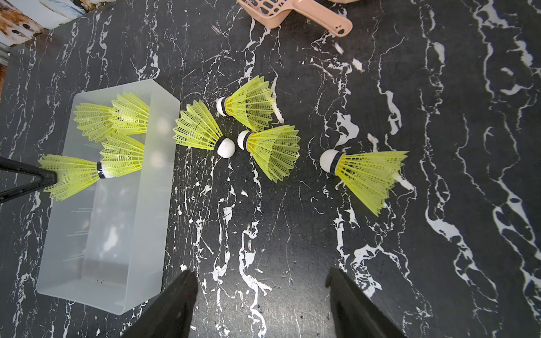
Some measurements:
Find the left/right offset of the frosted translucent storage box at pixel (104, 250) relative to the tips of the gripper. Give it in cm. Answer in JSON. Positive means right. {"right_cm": -27.2}
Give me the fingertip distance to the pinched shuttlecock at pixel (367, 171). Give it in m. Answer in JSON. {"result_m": 0.144}
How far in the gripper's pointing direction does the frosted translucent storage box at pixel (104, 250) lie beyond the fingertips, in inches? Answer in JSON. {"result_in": 6.6}
